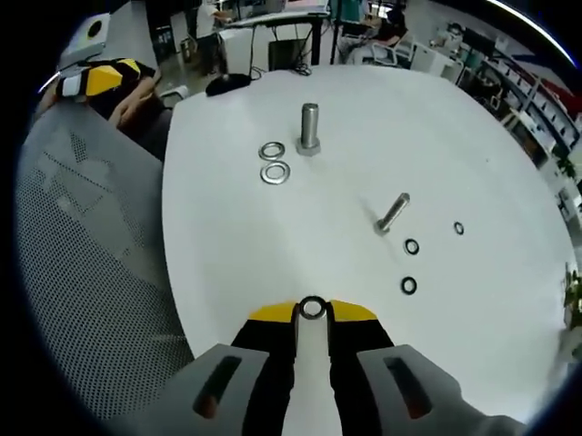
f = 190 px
| the metal washer at (274, 181) measured width | 1.4 inches |
| the metal washer at (274, 181) camera distance | 8.7 inches |
| the small washer at (277, 147) ↔ the metal washer at (274, 181) distance | 2.4 inches |
